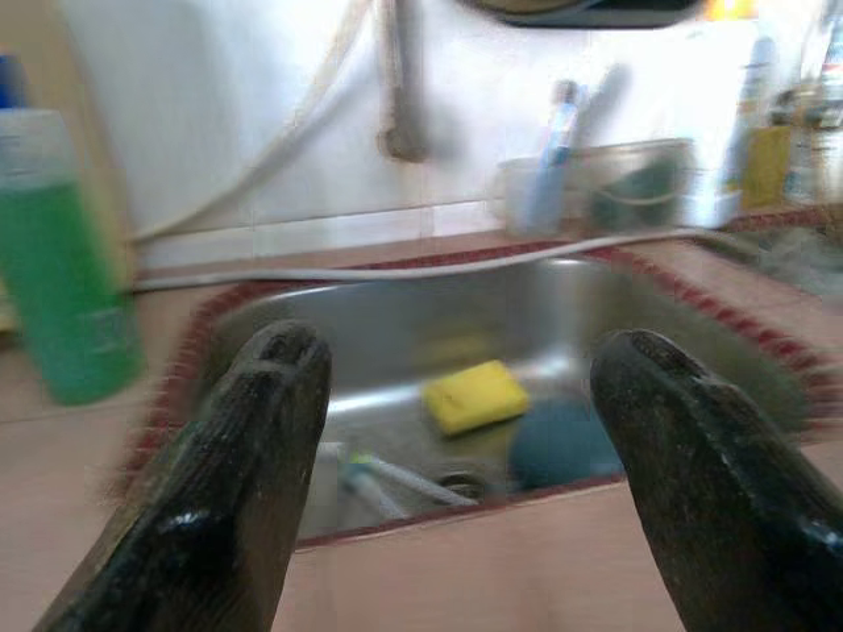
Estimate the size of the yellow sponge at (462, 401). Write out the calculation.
True span ≈ 9.6 cm
Edge pixels: (432, 412), (518, 383)
Span in the image = √((518 - 432)² + (412 - 383)²) = 91 px
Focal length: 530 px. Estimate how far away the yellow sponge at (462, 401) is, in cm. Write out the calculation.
Depth = focal length · true span / span in the image = 530 · 9.6 / 91 = 55.9 cm
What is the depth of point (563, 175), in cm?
54.3
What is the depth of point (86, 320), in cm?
30.7
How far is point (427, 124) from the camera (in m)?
0.553
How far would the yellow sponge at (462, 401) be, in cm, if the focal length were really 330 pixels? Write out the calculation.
Depth = focal length · true span / span in the image = 330 · 9.6 / 91 = 34.8 cm
